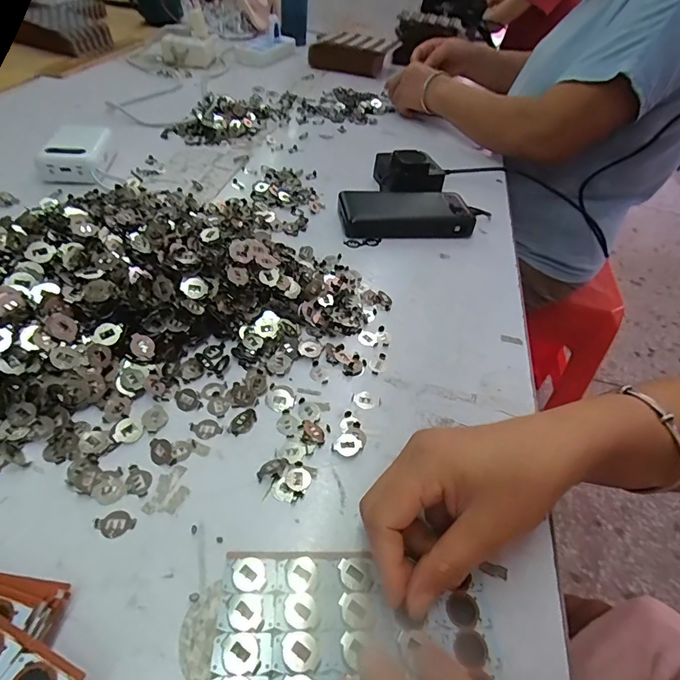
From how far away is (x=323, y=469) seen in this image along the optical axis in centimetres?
30.5

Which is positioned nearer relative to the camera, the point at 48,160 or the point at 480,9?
the point at 48,160

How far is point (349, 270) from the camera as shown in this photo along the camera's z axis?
465mm

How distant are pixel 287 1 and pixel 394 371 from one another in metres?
1.106

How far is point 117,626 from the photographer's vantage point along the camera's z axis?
23.3 cm

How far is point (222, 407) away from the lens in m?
0.333

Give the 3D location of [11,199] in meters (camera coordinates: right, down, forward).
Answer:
(-0.368, -0.158, 0.498)

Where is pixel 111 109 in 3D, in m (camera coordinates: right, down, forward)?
(-0.358, -0.362, 0.698)

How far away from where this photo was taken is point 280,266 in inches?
15.59

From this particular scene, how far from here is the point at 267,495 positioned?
28.9 centimetres

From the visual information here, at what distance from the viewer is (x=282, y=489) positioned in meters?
0.293

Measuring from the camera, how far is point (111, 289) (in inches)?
13.12

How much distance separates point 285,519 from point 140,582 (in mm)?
86

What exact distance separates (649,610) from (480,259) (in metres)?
0.359

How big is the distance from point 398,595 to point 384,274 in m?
0.308

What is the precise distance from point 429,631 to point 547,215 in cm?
70.6

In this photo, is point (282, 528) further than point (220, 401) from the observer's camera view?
No

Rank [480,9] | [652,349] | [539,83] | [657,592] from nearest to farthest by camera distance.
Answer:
[539,83] → [657,592] → [480,9] → [652,349]

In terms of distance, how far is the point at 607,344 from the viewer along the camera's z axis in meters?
0.947

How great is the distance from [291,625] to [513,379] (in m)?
0.255

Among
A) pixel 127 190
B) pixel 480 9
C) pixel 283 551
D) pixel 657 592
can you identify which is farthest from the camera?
pixel 480 9

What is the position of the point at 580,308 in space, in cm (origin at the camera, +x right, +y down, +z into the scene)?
(49.3, -6.5, 91.0)
